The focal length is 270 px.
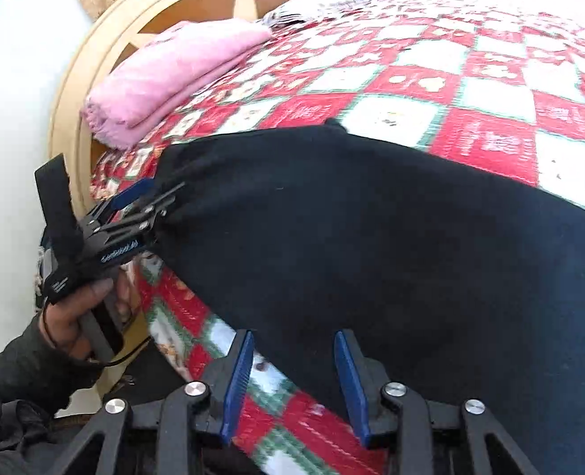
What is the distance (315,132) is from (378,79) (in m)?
0.153

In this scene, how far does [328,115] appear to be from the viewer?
0.833 ft

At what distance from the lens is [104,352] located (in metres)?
0.219

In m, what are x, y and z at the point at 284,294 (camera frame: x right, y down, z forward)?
(-0.004, 0.033, 0.158)

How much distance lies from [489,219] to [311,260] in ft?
0.341

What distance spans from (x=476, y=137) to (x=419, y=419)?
205mm

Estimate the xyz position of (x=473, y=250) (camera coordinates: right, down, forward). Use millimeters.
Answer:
(89, 4, 114)

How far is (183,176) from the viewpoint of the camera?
0.287 metres

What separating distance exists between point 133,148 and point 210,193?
507mm

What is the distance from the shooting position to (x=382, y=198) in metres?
0.152

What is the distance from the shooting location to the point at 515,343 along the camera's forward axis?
0.273 ft

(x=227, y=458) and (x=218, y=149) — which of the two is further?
(x=218, y=149)

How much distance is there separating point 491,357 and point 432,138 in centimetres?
16.3

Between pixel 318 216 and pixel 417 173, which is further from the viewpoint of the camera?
pixel 318 216

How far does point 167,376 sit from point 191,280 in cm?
9.7

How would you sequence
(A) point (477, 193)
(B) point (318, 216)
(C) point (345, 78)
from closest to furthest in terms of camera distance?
(A) point (477, 193) < (B) point (318, 216) < (C) point (345, 78)

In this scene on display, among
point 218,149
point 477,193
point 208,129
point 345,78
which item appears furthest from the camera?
point 208,129

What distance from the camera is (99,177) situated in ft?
2.177

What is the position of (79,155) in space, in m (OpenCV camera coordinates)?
(-0.786, -0.331, 0.762)

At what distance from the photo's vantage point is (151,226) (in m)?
0.188

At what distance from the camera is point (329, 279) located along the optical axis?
5.78 inches

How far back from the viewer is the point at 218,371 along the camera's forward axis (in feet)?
0.272

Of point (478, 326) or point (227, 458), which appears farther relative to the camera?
point (227, 458)
